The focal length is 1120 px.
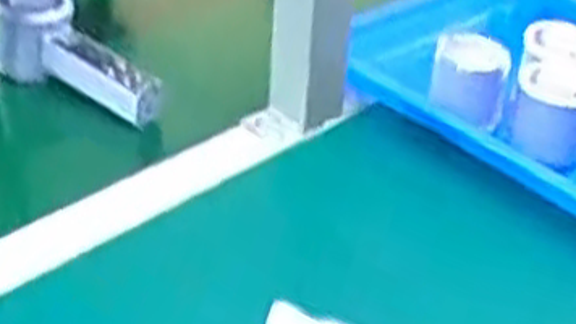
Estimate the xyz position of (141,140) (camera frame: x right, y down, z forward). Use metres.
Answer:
(-0.107, -0.016, 0.834)

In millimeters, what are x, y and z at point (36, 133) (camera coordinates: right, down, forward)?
(-202, -23, 922)

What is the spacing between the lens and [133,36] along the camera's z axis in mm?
1781

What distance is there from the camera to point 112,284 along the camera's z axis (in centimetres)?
86.3

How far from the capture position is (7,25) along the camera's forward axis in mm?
848

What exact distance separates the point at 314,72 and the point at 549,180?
0.594 ft

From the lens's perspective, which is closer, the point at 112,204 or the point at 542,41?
the point at 542,41

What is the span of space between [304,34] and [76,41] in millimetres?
183

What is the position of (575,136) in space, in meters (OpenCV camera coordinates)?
(0.202, -0.018, 0.778)

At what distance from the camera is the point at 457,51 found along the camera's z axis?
0.80 meters

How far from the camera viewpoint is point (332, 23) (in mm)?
753

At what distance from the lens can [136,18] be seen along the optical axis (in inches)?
67.23

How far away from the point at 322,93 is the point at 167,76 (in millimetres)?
976

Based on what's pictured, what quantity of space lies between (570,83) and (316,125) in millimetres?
186

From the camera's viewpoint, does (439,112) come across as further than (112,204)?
No

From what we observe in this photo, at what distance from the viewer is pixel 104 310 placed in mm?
875

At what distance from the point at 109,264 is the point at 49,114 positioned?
0.13 metres

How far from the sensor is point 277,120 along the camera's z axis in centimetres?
79.9

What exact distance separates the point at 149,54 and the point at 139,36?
3.1 centimetres

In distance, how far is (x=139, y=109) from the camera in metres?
0.80

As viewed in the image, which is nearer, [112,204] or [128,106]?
[128,106]
